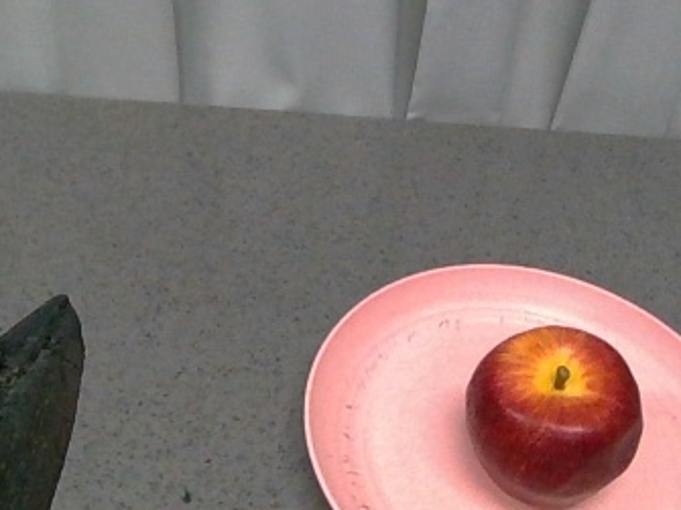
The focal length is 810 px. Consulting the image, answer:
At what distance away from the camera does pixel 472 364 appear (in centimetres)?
47.5

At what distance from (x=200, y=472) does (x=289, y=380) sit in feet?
0.247

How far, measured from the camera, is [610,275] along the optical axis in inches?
22.00

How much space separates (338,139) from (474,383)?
33.0 cm

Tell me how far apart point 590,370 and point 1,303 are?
13.75 inches

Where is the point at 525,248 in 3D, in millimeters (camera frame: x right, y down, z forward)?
(130, -5, 574)

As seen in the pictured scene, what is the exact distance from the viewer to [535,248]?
0.575 m

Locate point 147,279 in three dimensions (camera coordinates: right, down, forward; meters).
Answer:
(-0.125, 0.015, 0.529)

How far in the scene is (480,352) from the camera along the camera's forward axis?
0.481 m

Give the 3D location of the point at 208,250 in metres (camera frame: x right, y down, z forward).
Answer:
(-0.090, -0.004, 0.554)

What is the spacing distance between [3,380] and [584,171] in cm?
62.7

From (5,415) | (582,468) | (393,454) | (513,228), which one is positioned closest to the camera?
(5,415)

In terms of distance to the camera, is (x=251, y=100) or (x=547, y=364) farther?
(x=251, y=100)

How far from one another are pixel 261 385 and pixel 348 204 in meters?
0.184

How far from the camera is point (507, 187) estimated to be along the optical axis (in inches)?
24.88

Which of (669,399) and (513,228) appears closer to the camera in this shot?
(669,399)

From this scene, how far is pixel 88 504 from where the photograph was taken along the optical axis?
0.402 m

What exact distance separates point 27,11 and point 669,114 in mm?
558

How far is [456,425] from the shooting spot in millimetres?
441

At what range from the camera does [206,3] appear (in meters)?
0.659

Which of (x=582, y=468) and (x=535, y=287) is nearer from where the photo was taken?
(x=582, y=468)

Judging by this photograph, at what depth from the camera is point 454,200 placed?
61.5cm

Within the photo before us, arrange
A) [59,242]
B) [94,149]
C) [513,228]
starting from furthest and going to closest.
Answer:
[94,149]
[513,228]
[59,242]
